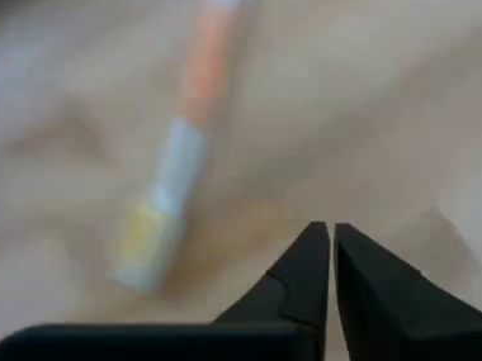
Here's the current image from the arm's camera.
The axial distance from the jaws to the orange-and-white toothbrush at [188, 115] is 64 millimetres.
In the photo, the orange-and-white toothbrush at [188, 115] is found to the left of the gripper.
